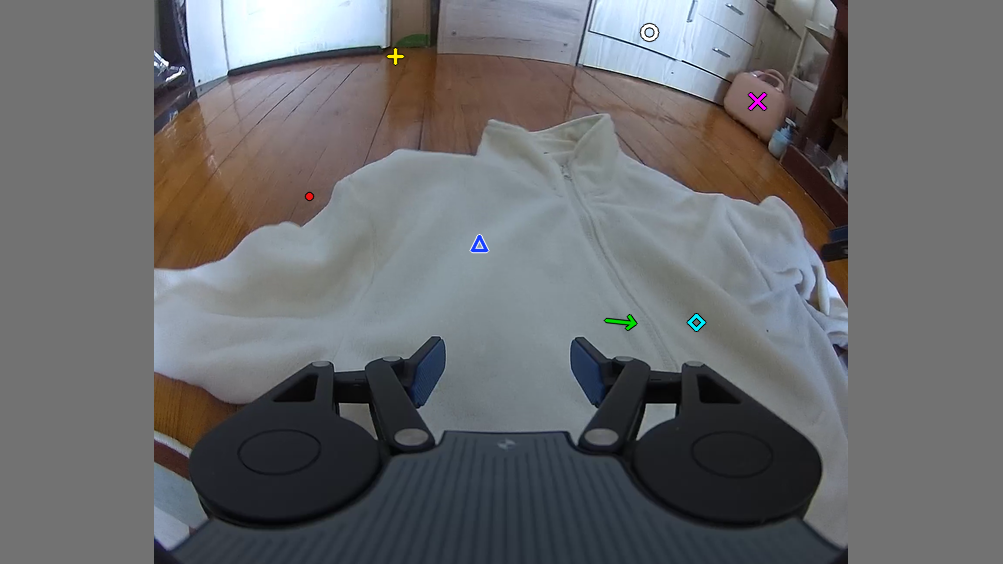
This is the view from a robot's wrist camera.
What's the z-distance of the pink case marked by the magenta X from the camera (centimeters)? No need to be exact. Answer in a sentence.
The pink case marked by the magenta X sits 76 centimetres from the camera.
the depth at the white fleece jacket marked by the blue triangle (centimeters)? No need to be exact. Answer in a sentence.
Relative to the camera, the white fleece jacket marked by the blue triangle sits at a depth of 24 centimetres.
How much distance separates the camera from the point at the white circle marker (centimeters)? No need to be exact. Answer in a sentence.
As far as I can tell, the point at the white circle marker is 75 centimetres from the camera.
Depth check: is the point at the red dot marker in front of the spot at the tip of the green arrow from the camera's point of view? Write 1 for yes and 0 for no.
0
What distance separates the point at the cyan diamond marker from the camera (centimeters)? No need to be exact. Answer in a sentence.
The estimated depth of the point at the cyan diamond marker from the camera is 23 centimetres.
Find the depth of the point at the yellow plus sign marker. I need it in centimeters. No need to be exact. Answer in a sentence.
Relative to the camera, the point at the yellow plus sign marker sits at a depth of 71 centimetres.
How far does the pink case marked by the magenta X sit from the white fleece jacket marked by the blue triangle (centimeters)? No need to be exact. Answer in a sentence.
Between the white fleece jacket marked by the blue triangle and the pink case marked by the magenta X, the distance is 122 centimetres.
